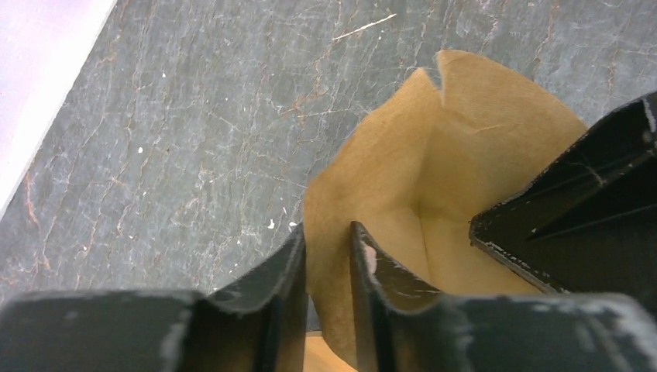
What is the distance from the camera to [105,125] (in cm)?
43.7

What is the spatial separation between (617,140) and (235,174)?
1.141ft

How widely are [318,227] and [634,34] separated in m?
0.336

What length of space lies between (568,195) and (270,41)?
1.132ft

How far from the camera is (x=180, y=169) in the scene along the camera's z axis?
40.4 centimetres

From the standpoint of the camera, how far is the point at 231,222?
1.262 feet

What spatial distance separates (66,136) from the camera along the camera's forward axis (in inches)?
17.91

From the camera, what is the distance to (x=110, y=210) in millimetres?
433

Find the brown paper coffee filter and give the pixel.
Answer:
(466,147)

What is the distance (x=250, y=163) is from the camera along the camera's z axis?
379 millimetres

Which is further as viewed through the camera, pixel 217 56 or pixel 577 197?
pixel 217 56

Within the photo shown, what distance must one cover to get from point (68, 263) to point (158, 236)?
15.6 centimetres

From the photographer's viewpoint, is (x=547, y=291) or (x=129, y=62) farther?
(x=129, y=62)

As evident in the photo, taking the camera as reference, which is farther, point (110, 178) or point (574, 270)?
point (110, 178)

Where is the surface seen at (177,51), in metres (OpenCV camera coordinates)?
(-0.192, -0.166, 0.407)

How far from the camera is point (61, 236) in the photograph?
455 mm

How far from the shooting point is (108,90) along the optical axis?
1.429ft

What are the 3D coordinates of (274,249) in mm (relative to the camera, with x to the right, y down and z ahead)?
(-65, 69, 370)
